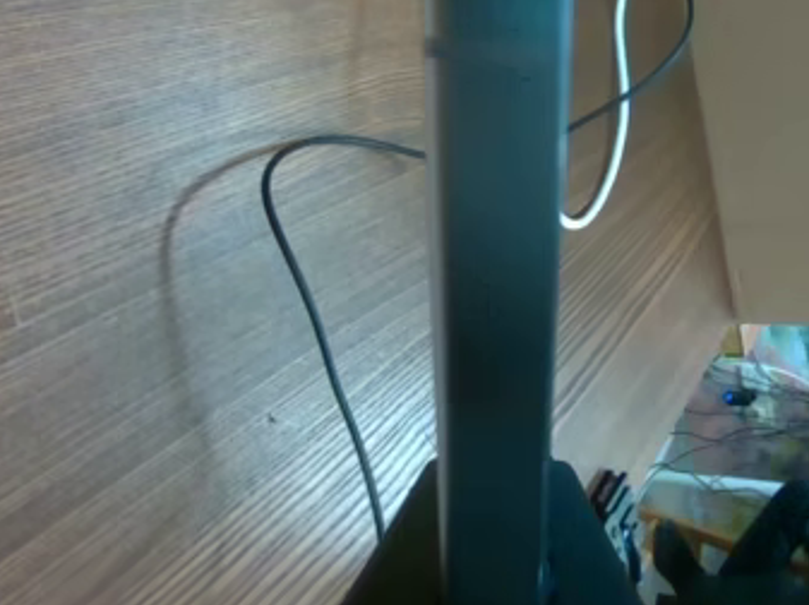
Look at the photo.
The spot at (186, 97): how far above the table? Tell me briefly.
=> It's 0.0 cm up.
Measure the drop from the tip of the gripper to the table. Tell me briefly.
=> The drop is 25.2 cm.
